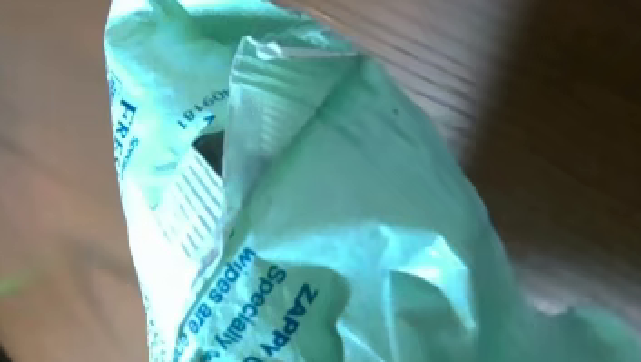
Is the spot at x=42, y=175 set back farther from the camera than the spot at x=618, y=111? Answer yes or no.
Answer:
Yes.
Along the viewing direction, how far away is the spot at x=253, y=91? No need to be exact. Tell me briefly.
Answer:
Somewhere near 8 centimetres.
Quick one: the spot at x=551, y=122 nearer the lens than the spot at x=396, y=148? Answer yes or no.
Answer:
No.
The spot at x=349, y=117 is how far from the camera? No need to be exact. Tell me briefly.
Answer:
It's about 8 centimetres away.
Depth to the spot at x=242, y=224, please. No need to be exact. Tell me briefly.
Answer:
I'd estimate 7 centimetres.
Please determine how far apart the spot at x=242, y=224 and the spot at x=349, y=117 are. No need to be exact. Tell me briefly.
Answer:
About 2 centimetres.
